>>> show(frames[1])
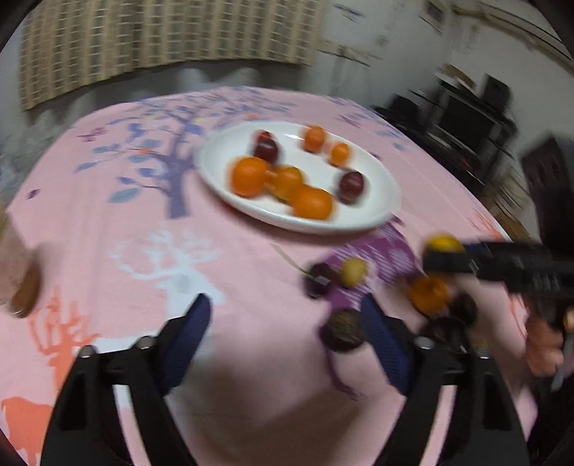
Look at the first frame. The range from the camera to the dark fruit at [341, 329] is 145 millimetres.
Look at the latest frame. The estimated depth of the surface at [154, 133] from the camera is 325 millimetres.
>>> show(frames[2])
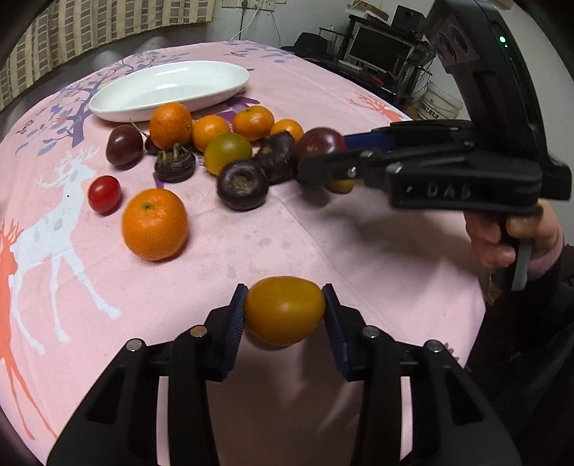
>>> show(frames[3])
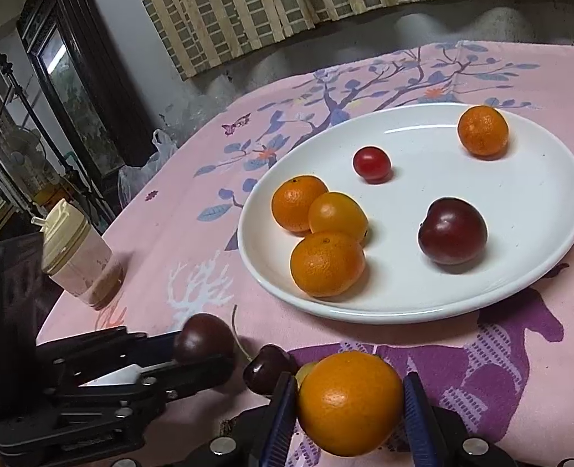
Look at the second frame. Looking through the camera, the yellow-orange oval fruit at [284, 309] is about 92 millimetres away.
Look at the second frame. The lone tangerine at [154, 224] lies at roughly 106 millimetres from the camera.
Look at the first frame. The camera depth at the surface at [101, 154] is 267 millimetres.
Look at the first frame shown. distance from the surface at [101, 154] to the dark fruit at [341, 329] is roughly 415 millimetres
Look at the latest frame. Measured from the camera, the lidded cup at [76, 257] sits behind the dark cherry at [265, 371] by 157 millimetres.
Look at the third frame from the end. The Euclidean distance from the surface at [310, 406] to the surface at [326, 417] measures 14 millimetres.
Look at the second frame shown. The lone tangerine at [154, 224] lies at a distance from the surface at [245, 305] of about 66 millimetres.
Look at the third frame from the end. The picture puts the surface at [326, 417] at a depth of 112 millimetres.
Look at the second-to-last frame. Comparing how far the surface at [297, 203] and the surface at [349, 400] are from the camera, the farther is the surface at [297, 203].
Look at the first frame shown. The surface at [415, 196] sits 323 millimetres from the camera.
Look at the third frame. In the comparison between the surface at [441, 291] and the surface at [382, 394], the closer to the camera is the surface at [382, 394].
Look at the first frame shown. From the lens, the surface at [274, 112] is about 468 millimetres away.
